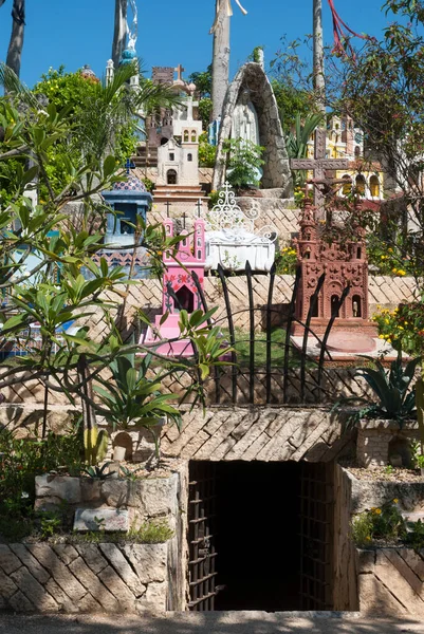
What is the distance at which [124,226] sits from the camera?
14320 millimetres

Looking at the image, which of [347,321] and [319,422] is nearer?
[319,422]

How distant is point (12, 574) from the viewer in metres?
6.73

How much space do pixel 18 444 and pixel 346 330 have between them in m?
4.95

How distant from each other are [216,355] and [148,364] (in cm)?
220

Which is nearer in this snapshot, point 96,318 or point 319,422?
point 319,422

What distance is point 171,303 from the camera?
1161 centimetres

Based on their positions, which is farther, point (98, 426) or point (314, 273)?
point (314, 273)

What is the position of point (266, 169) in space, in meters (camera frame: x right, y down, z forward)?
(1.29, -3.45, 20.00)

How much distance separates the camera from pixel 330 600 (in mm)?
8625

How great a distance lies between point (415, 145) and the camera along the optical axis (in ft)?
27.5

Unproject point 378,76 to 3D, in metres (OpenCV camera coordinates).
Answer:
(1.65, -2.39, 8.48)

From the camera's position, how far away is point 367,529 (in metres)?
7.10

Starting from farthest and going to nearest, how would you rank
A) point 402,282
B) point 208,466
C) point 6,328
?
point 402,282, point 208,466, point 6,328

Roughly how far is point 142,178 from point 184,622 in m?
15.1

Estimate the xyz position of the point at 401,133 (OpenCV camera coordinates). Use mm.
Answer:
(1912, -1853, 8633)

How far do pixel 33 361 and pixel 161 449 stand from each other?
2394 millimetres

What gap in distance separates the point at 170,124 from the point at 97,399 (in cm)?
1520

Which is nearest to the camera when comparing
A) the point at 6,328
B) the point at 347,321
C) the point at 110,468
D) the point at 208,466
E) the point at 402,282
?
the point at 6,328

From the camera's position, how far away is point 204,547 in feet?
30.8

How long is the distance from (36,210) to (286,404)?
3.60 metres

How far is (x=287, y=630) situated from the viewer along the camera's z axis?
6.33 metres

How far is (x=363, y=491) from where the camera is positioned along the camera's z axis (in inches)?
291
